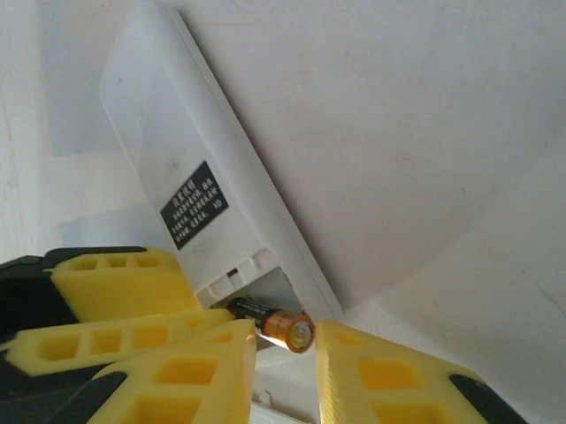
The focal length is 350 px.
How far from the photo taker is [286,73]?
10.4 centimetres

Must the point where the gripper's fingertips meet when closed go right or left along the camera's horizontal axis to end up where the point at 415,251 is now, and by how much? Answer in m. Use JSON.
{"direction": "right", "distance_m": 0.034}

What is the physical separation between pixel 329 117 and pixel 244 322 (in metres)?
0.060

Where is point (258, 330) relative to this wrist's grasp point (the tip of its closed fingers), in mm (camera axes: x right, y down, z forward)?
(-8, 3, 13)

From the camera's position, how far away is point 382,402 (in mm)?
57

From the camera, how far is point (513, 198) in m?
0.075

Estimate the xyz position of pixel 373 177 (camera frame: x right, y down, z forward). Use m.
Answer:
(0.025, -0.009, 0.094)

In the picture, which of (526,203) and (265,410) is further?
(265,410)

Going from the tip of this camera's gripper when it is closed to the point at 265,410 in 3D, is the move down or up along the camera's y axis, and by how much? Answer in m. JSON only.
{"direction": "down", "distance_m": 0.049}

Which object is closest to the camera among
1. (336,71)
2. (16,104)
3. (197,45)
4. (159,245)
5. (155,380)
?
(155,380)

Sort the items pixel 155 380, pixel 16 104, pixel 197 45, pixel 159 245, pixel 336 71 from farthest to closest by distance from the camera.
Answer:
1. pixel 16 104
2. pixel 159 245
3. pixel 197 45
4. pixel 336 71
5. pixel 155 380

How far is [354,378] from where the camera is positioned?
0.062m

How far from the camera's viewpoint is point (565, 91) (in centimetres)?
6.6

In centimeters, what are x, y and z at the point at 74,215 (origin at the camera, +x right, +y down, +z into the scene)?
(-14.4, 0.3, 24.0)

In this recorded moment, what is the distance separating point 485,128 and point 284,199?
6.1cm

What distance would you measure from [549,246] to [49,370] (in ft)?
0.394

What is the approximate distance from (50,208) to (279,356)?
0.783ft

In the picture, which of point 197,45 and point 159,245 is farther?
point 159,245

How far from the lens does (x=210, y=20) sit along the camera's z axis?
0.391 feet

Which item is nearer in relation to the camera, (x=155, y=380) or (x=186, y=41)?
(x=155, y=380)

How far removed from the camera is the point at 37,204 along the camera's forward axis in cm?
29.3

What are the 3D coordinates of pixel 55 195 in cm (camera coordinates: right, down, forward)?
(-16.9, -1.2, 25.8)

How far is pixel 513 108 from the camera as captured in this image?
0.071 m

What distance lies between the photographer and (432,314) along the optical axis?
9.3 cm

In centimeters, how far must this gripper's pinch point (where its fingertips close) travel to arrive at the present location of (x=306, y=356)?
3.8

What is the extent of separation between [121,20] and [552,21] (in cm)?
15.8

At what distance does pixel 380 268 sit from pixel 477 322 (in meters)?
0.027
